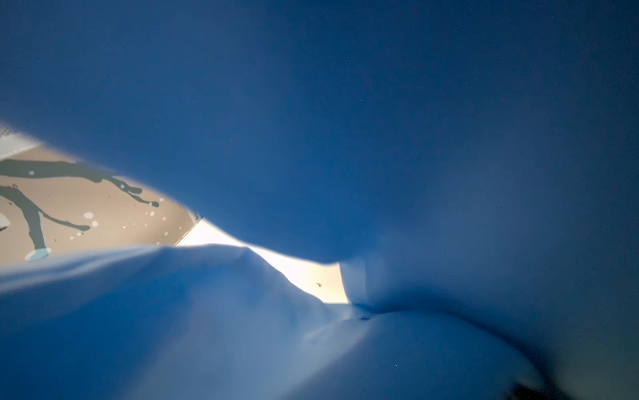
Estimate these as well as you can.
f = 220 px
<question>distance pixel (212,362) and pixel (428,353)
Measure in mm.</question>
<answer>The distance separating pixel (212,362) and pixel (428,353) is roughly 90 millimeters.</answer>
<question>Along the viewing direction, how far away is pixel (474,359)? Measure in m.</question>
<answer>Measured from the camera, pixel (474,359) is 0.069 meters away.</answer>
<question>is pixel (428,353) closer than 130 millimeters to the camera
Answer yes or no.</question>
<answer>yes</answer>
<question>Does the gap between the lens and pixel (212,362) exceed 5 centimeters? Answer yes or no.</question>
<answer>yes</answer>
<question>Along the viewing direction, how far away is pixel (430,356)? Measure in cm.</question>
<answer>Pixel (430,356) is at a depth of 6.8 centimeters.</answer>
